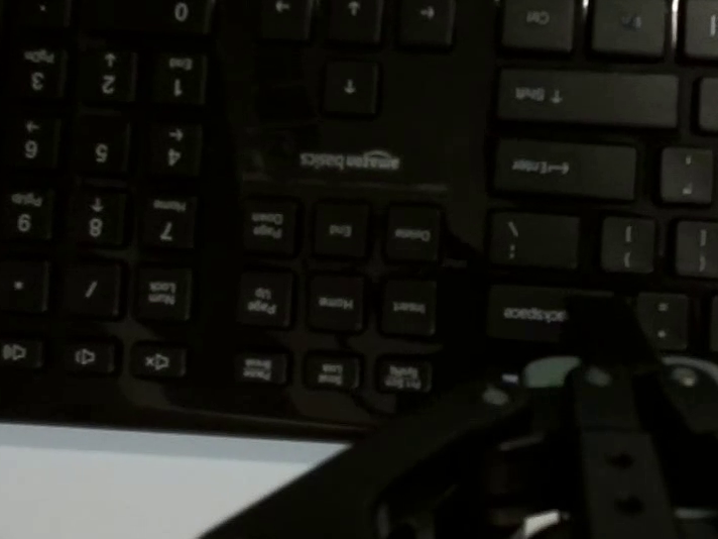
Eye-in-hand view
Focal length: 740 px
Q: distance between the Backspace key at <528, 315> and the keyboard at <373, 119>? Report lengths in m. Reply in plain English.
It comes to 0.066 m.
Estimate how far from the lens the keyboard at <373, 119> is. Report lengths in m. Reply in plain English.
0.197 m or so.
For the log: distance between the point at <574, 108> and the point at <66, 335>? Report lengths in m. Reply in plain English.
The distance is about 0.147 m.
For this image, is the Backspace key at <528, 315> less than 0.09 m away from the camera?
no
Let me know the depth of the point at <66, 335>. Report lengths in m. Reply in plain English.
I'd estimate 0.209 m.
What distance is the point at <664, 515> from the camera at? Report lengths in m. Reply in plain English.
Approximately 0.083 m.
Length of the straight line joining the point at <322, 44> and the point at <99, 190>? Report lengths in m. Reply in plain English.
0.070 m
